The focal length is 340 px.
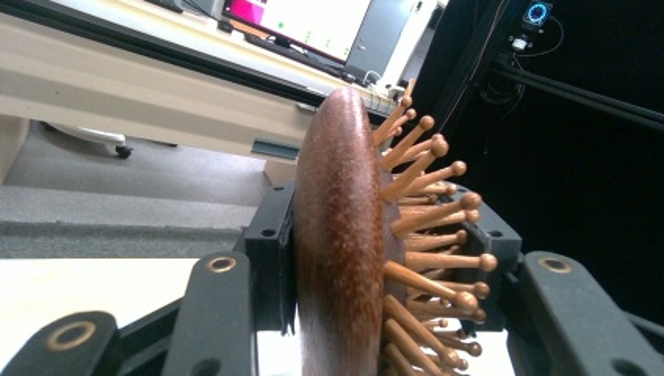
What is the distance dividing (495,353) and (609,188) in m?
0.88

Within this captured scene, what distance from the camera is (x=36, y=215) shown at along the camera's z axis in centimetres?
110.6

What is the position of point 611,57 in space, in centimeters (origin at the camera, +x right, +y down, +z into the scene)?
(83.9, -39.5, 101.5)

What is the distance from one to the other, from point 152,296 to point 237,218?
1.26 meters

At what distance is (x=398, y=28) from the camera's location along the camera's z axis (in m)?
4.57

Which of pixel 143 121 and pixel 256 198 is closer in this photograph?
pixel 143 121

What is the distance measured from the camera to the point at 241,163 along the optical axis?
2035mm

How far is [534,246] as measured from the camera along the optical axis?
120.6 cm

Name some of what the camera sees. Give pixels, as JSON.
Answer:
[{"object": "ball-tipped pins", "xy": [440, 216]}]

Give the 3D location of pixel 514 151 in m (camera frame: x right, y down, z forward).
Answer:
(0.681, -0.139, 1.268)

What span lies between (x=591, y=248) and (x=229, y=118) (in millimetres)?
1307

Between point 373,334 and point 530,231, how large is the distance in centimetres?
135.5

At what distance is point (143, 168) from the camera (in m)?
1.58

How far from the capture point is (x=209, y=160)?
1912mm

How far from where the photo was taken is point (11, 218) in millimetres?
1056

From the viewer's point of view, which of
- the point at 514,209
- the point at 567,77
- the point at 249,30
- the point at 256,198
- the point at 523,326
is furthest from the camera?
the point at 256,198

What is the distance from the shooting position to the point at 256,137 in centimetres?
138.1

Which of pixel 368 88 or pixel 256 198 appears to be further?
pixel 256 198
